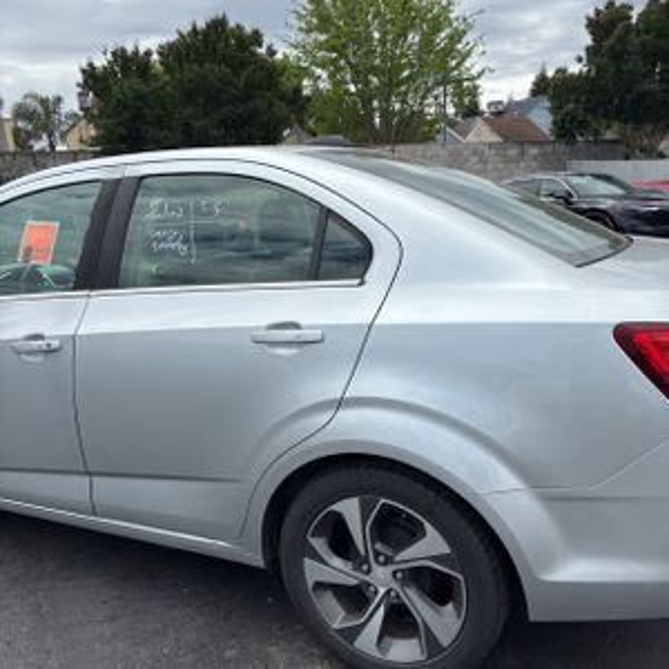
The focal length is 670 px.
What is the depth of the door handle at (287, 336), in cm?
174.4
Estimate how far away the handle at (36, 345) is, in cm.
212.1
